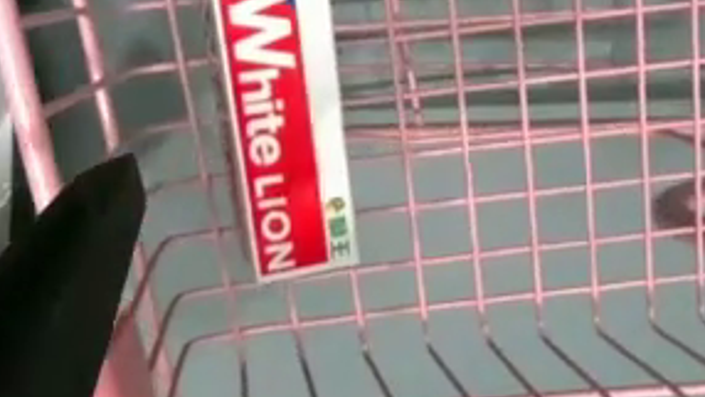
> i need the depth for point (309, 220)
10.3 inches
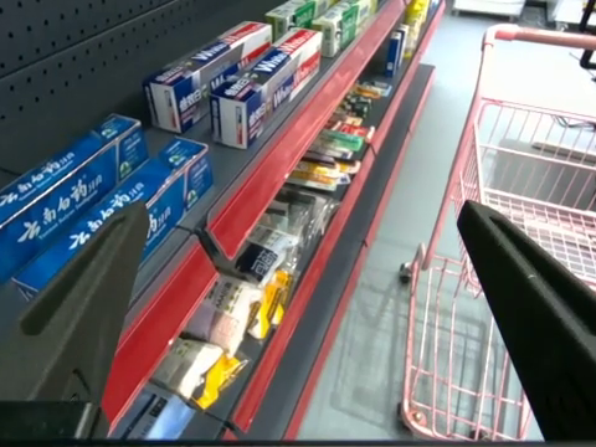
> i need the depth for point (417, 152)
80.2 inches
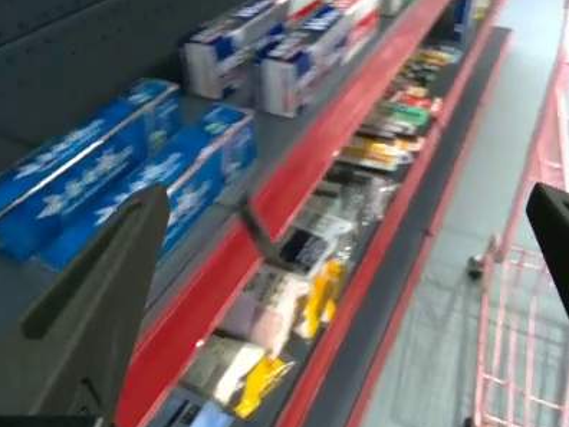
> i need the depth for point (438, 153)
63.0 inches
